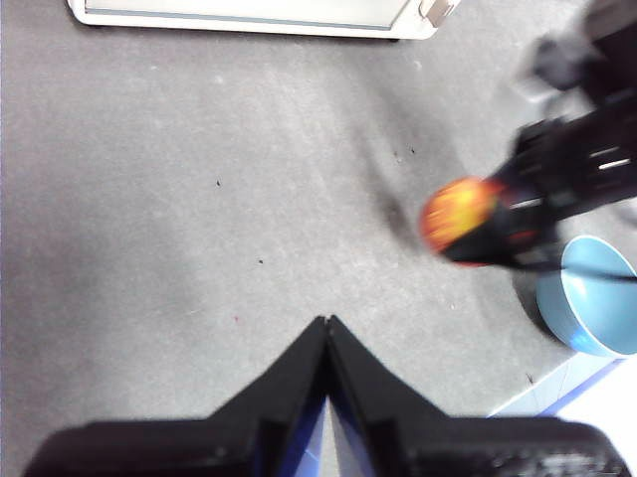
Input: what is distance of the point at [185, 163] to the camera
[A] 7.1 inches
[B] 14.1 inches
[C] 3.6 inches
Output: B
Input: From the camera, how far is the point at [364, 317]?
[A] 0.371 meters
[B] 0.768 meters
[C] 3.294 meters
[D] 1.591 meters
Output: A
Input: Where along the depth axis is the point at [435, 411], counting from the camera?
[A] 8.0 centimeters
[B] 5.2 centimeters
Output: A
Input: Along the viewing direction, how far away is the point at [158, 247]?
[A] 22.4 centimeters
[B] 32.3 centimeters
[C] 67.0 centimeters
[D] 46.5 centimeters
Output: B
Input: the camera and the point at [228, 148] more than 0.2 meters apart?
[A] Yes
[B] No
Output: A
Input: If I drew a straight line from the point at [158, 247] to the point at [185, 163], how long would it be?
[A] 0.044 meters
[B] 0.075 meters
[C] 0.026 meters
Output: B
